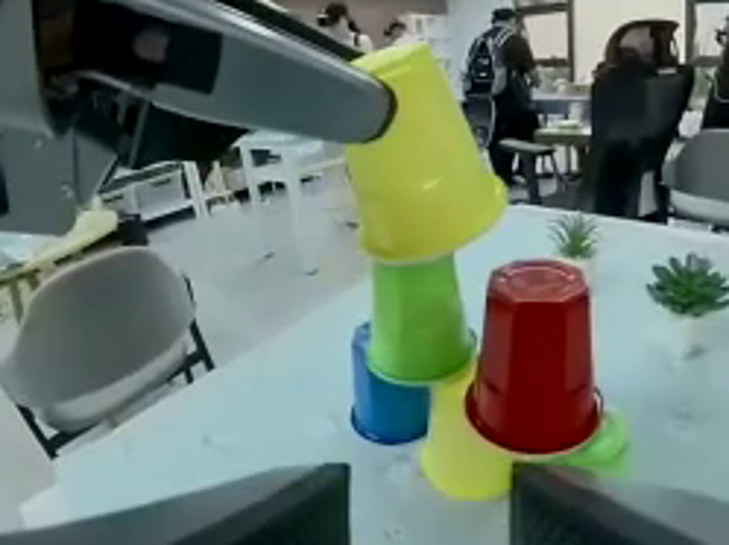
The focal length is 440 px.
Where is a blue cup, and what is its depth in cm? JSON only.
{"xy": [387, 414], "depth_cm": 30.2}
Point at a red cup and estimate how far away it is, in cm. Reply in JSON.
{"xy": [531, 397], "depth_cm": 19.0}
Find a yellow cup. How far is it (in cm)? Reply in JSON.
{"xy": [425, 188], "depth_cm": 17.1}
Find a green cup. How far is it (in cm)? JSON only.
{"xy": [420, 335], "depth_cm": 24.7}
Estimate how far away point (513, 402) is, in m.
0.194
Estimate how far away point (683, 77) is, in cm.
129.2
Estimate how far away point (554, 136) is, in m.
2.322
